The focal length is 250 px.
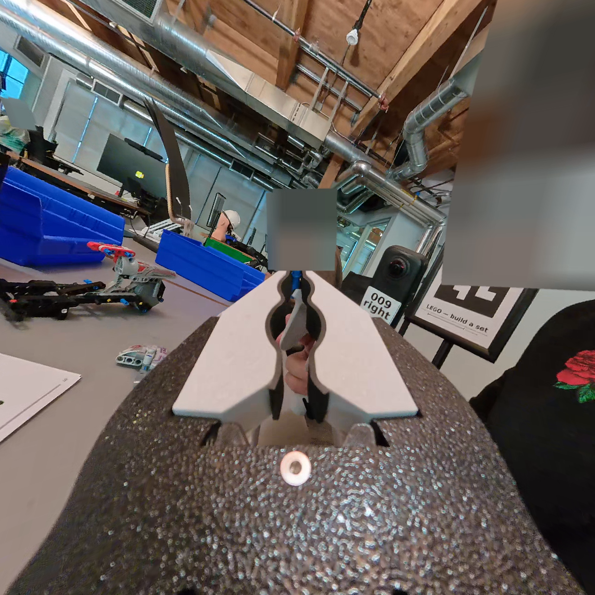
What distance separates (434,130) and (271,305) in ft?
13.45

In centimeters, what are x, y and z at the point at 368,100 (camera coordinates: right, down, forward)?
(98.9, -275.0, 348.6)

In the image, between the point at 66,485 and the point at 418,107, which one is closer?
the point at 66,485

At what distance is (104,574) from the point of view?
38mm

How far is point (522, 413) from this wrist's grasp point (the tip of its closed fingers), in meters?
0.26

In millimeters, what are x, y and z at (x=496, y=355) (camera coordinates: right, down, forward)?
(427, 124, 536)

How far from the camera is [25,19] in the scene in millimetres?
4179

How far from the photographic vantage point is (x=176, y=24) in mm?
2797

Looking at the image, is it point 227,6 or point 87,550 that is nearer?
point 87,550

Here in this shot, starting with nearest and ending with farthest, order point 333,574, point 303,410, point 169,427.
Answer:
point 333,574 < point 169,427 < point 303,410

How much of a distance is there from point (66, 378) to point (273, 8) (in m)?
4.32

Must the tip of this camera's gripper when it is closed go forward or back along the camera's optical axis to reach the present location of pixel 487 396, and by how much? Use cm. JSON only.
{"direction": "forward", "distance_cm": 18.9}

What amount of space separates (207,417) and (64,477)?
155 mm

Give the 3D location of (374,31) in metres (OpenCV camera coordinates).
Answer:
(0.792, -2.735, 2.566)

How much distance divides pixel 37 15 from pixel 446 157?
6.79m

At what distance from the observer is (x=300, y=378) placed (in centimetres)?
26.0

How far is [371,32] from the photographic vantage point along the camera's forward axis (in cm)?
259.1

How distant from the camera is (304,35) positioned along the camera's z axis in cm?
297.8

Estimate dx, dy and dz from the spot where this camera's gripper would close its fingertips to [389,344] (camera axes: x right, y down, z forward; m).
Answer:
(0.031, 0.030, -0.068)

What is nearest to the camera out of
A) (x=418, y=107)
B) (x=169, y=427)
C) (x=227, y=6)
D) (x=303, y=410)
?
(x=169, y=427)

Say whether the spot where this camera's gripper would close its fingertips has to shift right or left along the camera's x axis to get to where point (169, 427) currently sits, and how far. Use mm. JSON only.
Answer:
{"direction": "left", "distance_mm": 31}

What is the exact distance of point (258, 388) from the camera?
69 millimetres

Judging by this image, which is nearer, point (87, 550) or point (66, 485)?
point (87, 550)

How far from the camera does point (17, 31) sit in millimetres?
4593

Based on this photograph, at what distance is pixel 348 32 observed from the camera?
2.70m

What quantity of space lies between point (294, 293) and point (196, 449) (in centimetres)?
10.2

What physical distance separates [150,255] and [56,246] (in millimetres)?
452
